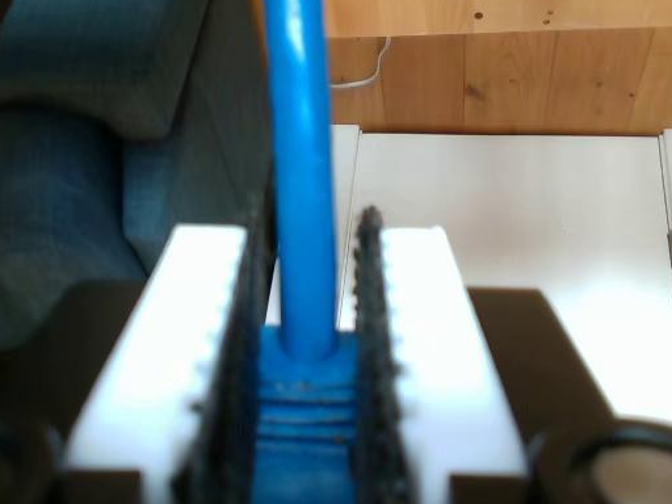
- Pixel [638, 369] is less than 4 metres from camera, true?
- yep
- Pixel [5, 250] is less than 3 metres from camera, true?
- yep
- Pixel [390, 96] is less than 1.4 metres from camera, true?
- nope
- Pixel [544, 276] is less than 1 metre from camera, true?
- nope
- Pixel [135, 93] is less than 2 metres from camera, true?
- yep
